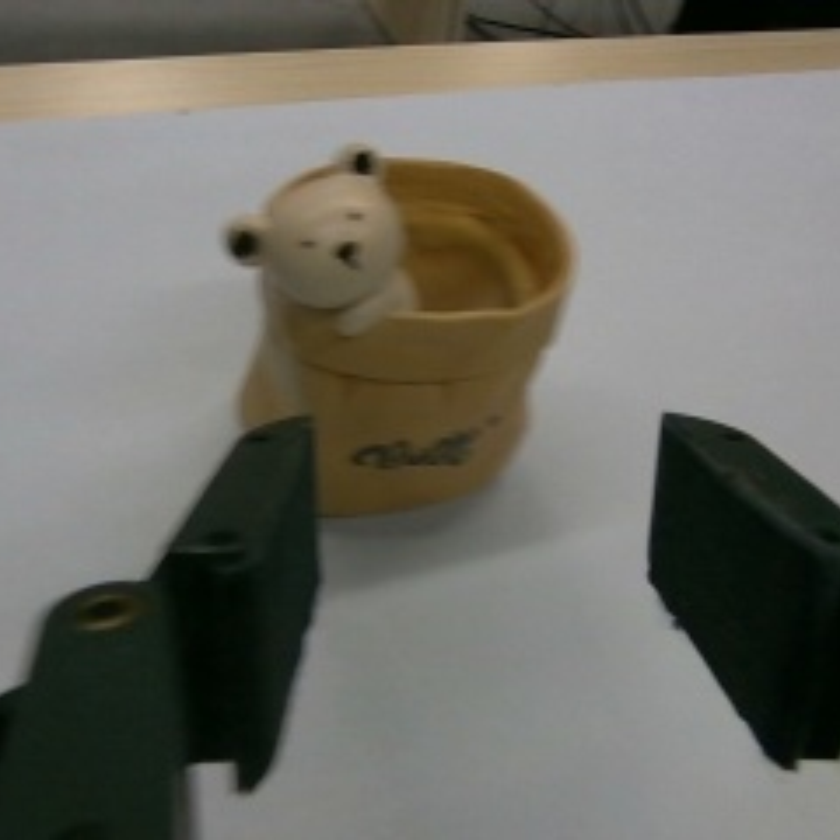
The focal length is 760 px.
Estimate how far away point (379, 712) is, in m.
0.183
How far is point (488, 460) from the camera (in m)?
0.212
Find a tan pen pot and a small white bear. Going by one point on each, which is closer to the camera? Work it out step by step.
Tan pen pot: at (407, 390), depth ~ 17.8 cm
Small white bear: at (327, 243), depth ~ 14.3 cm
Comparison: 14.3 < 17.8
Closer to the camera: small white bear
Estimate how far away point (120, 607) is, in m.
0.068
